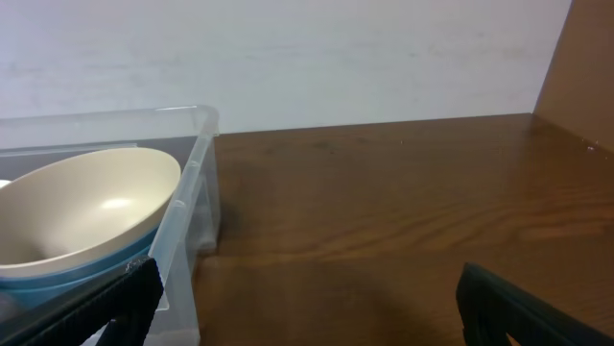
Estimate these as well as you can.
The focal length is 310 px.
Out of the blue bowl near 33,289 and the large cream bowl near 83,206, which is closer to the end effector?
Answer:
The blue bowl
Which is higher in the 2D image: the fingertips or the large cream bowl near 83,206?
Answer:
The large cream bowl near 83,206
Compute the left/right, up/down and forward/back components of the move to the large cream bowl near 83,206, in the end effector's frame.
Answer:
Left by 23.0 cm; down by 9.4 cm; forward by 20.2 cm
